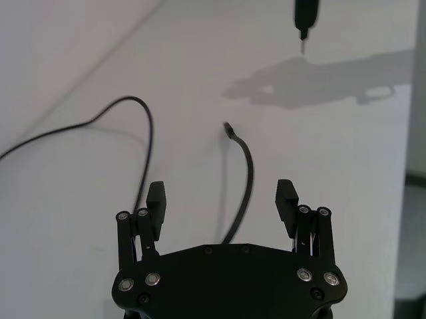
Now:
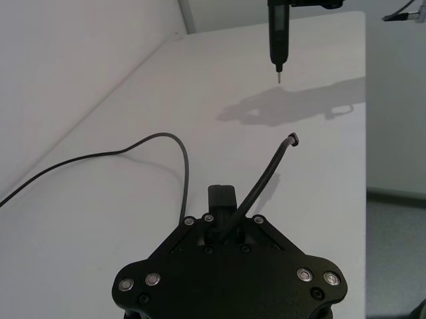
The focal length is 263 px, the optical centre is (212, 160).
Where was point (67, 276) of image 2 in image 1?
[68, 279]
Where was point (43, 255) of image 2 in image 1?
[49, 249]
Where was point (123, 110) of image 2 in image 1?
[148, 87]
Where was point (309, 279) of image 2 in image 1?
on the gripper
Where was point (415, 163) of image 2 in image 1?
out of view
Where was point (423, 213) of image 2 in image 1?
out of view
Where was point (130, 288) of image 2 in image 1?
on the gripper
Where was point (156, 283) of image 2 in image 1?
on the gripper
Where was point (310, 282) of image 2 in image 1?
on the gripper
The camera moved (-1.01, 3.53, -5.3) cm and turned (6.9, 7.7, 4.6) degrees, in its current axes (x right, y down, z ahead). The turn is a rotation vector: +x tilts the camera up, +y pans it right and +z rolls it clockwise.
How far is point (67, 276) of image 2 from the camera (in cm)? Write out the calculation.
In image 1: (68, 279)
Lens distortion: small
Without the rotation = (68, 279) rotated by (-6.9, -7.7, -4.6) degrees = (19, 348)
Disparity in y = 348 − 276 = 72 px
Pixels from centre = 348 − 160 = 188 px
Depth = (focal length × move down − pixels from centre × move ahead) / disparity = (263 × 3.53 − 188 × (-5.3)) / 72 = (928.39 − (-996.4)) / 72 = 1924.79 / 72 = 26.7 cm
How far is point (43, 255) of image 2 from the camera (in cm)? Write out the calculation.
In image 1: (49, 249)
Lens distortion: small
Without the rotation = (49, 249) rotated by (-6.9, -7.7, -4.6) degrees = (-6, 314)
Disparity in y = 314 − 255 = 59 px
Pixels from centre = 314 − 160 = 154 px
Depth = (focal length × move down − pixels from centre × move ahead) / disparity = (263 × 3.53 − 154 × (-5.3)) / 59 = (928.39 − (-816.2)) / 59 = 1744.59 / 59 = 29.6 cm
